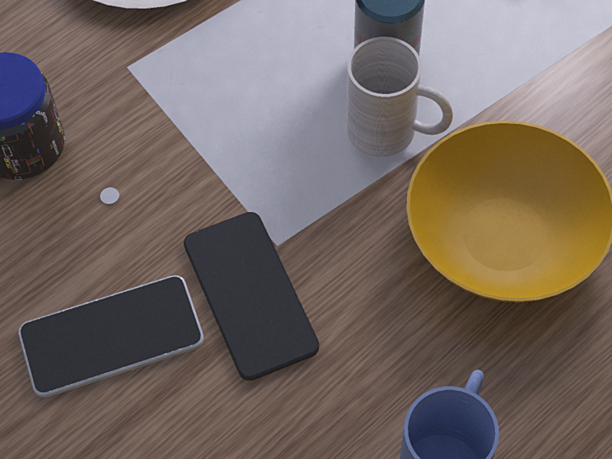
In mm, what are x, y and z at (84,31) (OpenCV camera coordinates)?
(-232, -207, 1347)

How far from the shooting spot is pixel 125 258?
1.215 m

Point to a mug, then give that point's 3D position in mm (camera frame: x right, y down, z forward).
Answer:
(392, 112), at (81, -109, 1200)

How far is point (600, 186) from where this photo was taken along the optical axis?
46.81 inches

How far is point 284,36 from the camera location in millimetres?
1339

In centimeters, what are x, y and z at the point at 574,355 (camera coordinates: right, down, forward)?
(24.3, 11.4, 115.9)

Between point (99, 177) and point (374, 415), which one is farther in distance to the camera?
point (99, 177)

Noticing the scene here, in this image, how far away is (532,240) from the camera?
121.3cm

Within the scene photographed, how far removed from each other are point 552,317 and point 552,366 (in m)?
0.048

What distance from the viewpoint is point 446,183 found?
1.226m

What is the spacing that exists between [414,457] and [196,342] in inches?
10.02

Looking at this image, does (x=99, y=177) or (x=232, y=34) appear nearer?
(x=99, y=177)

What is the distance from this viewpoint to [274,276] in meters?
1.194

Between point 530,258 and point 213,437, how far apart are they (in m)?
0.339

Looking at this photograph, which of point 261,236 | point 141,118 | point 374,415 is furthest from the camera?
point 141,118

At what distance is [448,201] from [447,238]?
1.50 inches

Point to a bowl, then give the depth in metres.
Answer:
(510,211), 1.228 metres

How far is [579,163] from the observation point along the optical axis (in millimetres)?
1207

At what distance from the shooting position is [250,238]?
121.4cm
